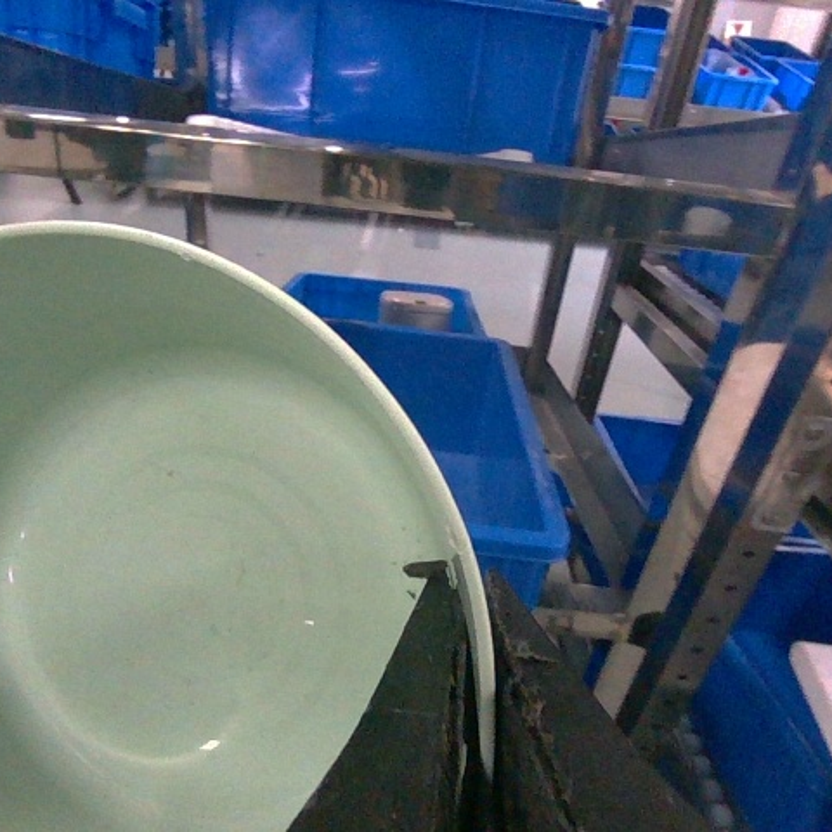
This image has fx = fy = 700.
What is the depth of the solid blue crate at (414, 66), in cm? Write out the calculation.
Real span ~ 45.5 cm
Opposite edges: (208, 45), (585, 85)
Span in pixels = sqrt((585 - 208)**2 + (85 - 45)**2) = 379 px
Distance from the camera = focal length * real span / span in pixels = 700 * 45.5 / 379 = 84.0 cm
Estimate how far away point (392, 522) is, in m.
0.109
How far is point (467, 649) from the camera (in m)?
0.081
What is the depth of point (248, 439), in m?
0.123
